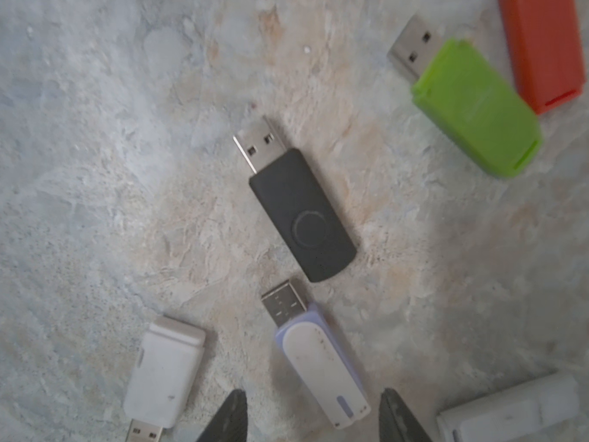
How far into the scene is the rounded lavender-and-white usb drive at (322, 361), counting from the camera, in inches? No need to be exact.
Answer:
About 4 inches.
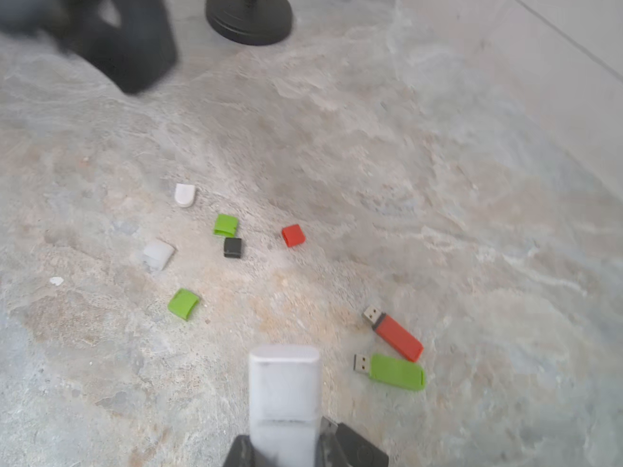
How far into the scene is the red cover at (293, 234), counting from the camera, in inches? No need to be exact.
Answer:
About 12 inches.
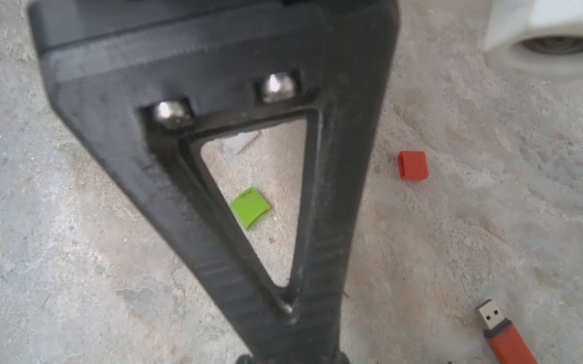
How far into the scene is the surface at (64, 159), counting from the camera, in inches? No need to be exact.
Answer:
About 8 inches.
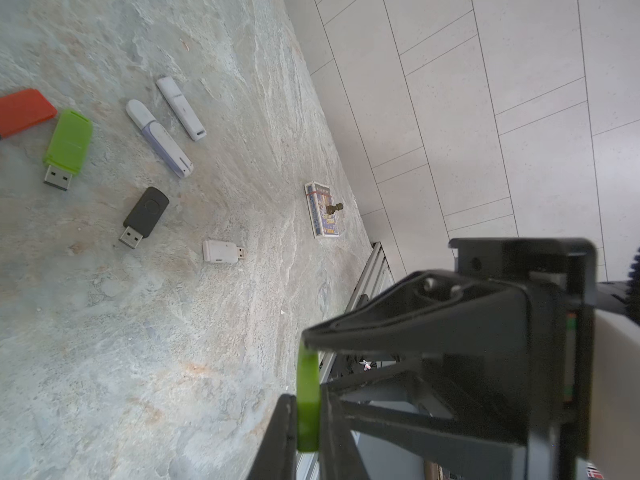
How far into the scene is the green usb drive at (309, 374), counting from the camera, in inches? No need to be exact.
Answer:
About 4 inches.
